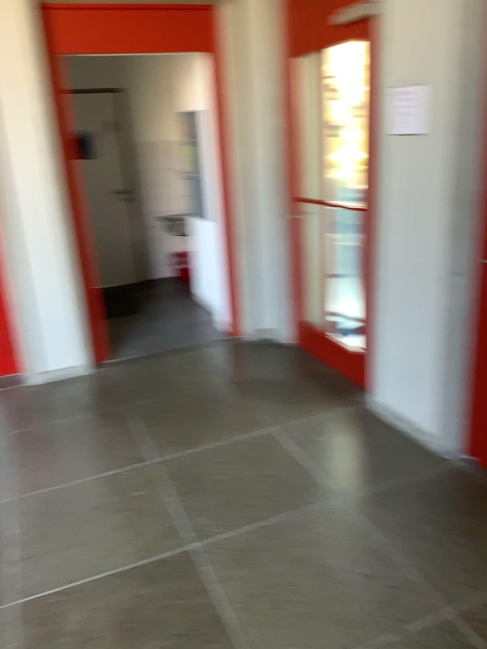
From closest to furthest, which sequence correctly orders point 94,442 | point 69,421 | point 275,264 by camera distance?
1. point 94,442
2. point 69,421
3. point 275,264

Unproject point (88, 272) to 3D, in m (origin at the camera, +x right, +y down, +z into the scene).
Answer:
(-1.11, -0.37, 4.12)

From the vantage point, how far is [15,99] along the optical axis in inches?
137

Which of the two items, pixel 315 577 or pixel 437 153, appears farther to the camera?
pixel 437 153

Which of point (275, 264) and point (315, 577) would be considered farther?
point (275, 264)

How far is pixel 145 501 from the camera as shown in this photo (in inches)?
101

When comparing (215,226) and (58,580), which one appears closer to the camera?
(58,580)

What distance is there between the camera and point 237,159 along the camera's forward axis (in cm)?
408

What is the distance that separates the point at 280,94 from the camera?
3.58 m

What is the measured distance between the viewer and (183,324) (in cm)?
488

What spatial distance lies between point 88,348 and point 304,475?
208 centimetres

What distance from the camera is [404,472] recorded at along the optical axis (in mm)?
2662

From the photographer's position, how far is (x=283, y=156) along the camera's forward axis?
3707 millimetres

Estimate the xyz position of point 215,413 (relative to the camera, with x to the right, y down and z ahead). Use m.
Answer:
(-0.16, 0.52, 3.34)

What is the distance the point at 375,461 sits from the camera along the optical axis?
2.76 meters

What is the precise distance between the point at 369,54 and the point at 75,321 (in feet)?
8.60

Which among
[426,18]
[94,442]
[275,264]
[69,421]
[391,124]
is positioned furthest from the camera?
[275,264]

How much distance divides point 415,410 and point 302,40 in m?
2.12

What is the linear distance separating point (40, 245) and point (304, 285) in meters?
1.77

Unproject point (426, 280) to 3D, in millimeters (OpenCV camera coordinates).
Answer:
(824, -197, 2576)

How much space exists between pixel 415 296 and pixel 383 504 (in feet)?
3.09

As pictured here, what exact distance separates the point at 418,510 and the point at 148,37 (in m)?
3.27

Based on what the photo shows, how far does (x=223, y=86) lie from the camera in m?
3.95
